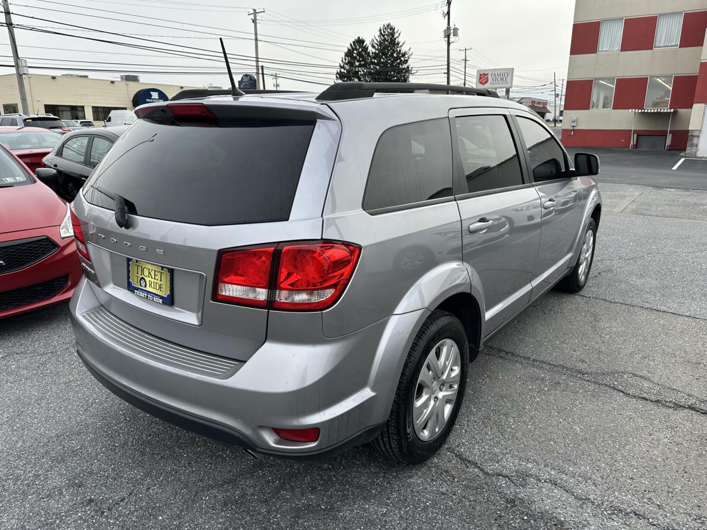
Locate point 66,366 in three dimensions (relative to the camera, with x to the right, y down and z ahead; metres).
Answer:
(-1.94, 0.68, 3.41)

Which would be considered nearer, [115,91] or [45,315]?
[45,315]

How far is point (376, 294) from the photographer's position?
1921mm

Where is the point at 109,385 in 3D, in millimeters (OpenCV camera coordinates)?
(-1079, 536, 2240)

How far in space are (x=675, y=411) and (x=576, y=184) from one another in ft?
6.39

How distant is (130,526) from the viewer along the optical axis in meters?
2.07

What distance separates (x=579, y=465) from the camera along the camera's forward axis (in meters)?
2.43

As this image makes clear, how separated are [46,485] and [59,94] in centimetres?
5945

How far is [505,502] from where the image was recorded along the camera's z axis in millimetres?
2193

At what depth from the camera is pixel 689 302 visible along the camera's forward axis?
459cm

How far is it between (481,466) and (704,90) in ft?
89.1

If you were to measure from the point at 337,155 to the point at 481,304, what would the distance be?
1.25 meters

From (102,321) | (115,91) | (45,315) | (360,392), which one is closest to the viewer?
(360,392)

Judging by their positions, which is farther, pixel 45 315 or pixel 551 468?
pixel 45 315

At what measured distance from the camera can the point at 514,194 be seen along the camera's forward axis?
120 inches

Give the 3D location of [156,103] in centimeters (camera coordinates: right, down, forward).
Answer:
(-92, -75, 237)

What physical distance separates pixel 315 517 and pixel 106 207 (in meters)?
1.64

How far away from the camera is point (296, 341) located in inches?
70.3

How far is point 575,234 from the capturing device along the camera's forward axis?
13.8 feet

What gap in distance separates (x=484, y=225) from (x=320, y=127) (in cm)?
109

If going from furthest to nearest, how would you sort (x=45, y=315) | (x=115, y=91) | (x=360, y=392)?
(x=115, y=91) > (x=45, y=315) > (x=360, y=392)

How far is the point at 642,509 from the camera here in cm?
215

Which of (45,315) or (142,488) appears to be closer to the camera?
(142,488)
